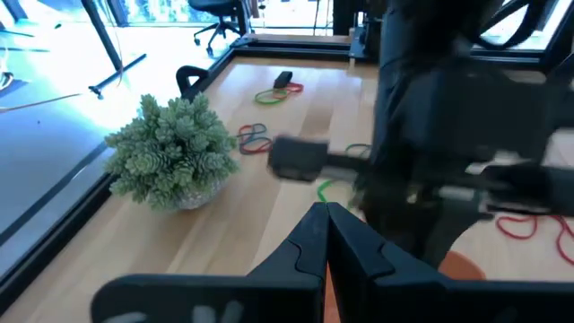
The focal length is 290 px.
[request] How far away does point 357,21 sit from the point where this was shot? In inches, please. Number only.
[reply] 36.4
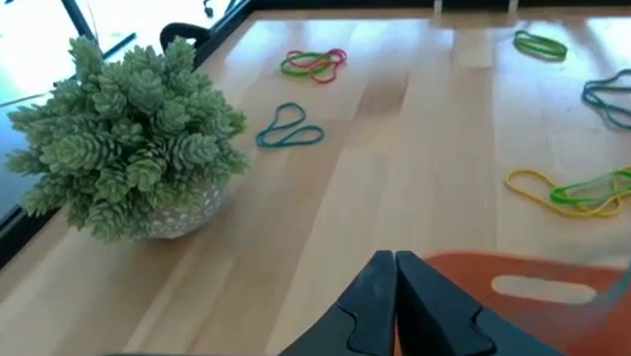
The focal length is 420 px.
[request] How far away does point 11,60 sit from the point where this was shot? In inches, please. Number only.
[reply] 117.4
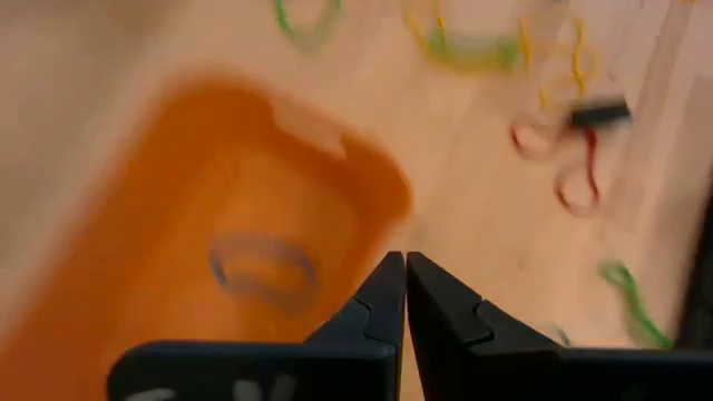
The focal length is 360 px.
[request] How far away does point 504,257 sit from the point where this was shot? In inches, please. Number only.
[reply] 11.2
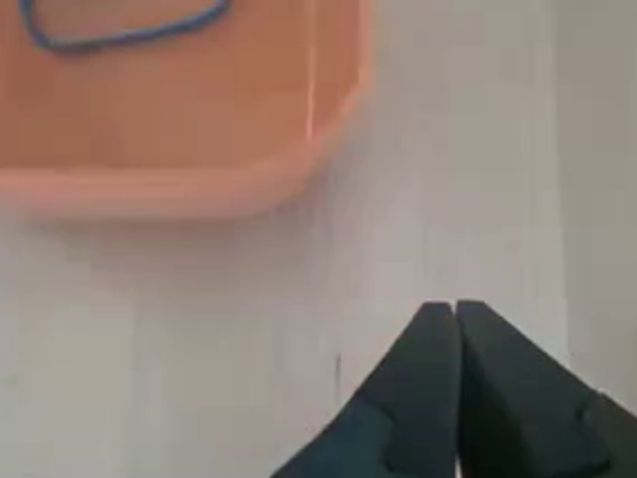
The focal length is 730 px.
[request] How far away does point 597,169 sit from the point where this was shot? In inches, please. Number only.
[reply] 9.6
